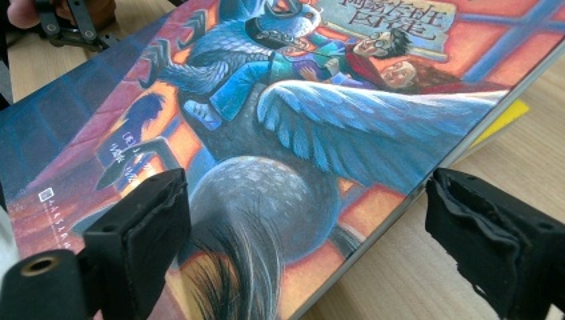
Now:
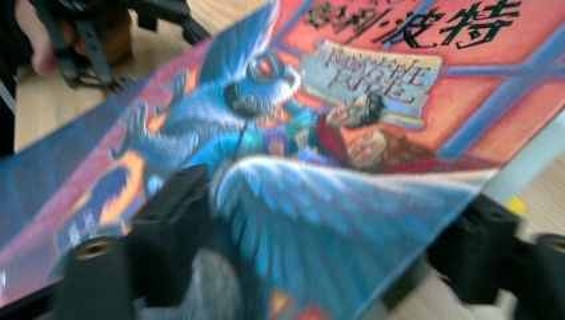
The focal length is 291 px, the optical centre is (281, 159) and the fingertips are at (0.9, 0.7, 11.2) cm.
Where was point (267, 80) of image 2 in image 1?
[286, 15]
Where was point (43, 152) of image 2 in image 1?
[67, 87]
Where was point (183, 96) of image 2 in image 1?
[205, 32]
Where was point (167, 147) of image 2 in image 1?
[197, 75]
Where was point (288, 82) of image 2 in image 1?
[308, 17]
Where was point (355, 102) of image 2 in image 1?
[379, 36]
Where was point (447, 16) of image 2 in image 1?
out of view
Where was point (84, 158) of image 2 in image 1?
[112, 89]
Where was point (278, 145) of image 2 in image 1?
[310, 71]
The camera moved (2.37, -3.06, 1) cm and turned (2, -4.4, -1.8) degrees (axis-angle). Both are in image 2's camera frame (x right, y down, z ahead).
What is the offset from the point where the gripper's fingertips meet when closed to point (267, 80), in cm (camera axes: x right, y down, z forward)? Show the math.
Same point in image 1: (286, 15)
Lens distortion: small
Without the rotation = (286, 15) rotated by (-2, 4.4, 1.8) degrees = (312, 27)
Shift in y = 27 - 80 = -53 px
Pixels from centre = 27 - 159 = -132 px
Depth = (focal length * move down - pixels from centre * move ahead) / shift = (291 * (-3.06) - (-132) * 1) / (-53) = (-890.46 - (-132)) / (-53) = -758.46 / (-53) = 14.3 cm
Right of the camera = (x - centre x) * depth / focal length = (267 - 281) * 14.3 / 291 = -0.7 cm
Down from the camera = (y - centre y) * depth / focal length = (80 - 159) * 14.3 / 291 = -3.9 cm
Offset = (right, down, depth) - fingertips = (-0.7, -3.9, 14.3) - (0.9, 0.7, 11.2) = (-1.6, -4.6, 3.1) cm
Would the fingertips close on that exact spot? no
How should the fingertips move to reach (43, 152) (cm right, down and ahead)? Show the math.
Same point in image 1: (67, 87)
Lens distortion: small
Without the rotation = (67, 87) rotated by (-2, 4.4, 1.8) degrees = (103, 95)
Shift in x = 103 - 43 = 60 px
Pixels from centre = 103 - 281 = -178 px
Depth = (focal length * move right - pixels from centre * move ahead) / shift = (291 * 2.37 - (-178) * 1) / 60 = (689.67 - (-178)) / 60 = 867.67 / 60 = 14.5 cm
Right of the camera = (x - centre x) * depth / focal length = (43 - 281) * 14.5 / 291 = -11.9 cm
Down from the camera = (y - centre y) * depth / focal length = (152 - 159) * 14.5 / 291 = -0.3 cm
Offset = (right, down, depth) - fingertips = (-11.9, -0.3, 14.5) - (0.9, 0.7, 11.2) = (-12.8, -1.0, 3.3) cm
Would the fingertips close on that exact spot? no
